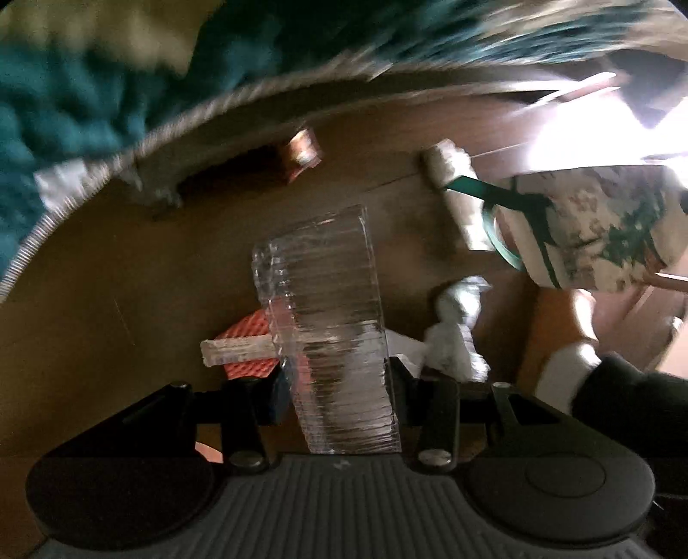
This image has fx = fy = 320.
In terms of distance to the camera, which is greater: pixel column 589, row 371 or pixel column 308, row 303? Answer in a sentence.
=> Between pixel column 589, row 371 and pixel column 308, row 303, the greater distance from the camera belongs to pixel column 589, row 371.
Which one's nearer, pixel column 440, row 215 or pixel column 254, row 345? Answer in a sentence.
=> Of pixel column 440, row 215 and pixel column 254, row 345, nearest the camera position is pixel column 254, row 345.
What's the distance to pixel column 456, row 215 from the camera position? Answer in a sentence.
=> The distance from the camera to pixel column 456, row 215 comes out to 0.36 m.
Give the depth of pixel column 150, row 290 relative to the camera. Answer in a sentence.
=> From the lens, pixel column 150, row 290 is about 0.29 m away.
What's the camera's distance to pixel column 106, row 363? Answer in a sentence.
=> The estimated depth of pixel column 106, row 363 from the camera is 0.29 m.
